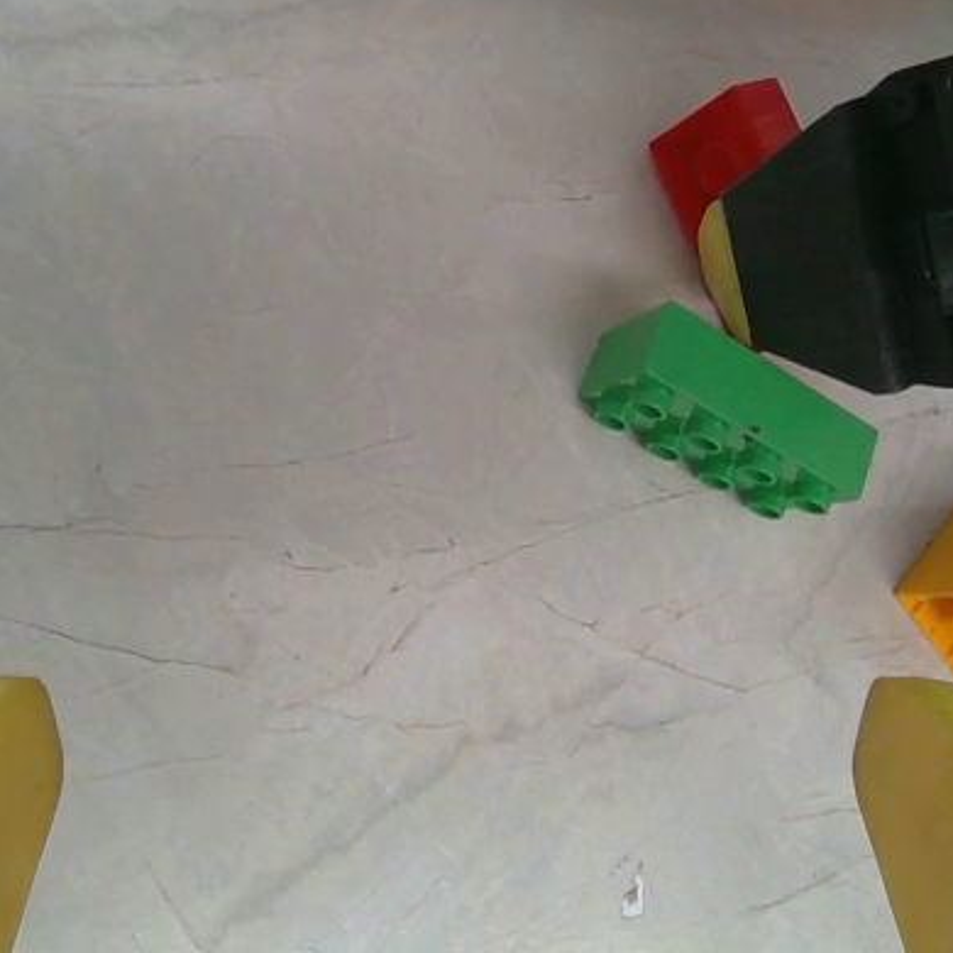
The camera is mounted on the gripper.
- What is the distance that the fingertips are from the green brick seen at (x=729, y=411) in cm?
- ~14.0cm.
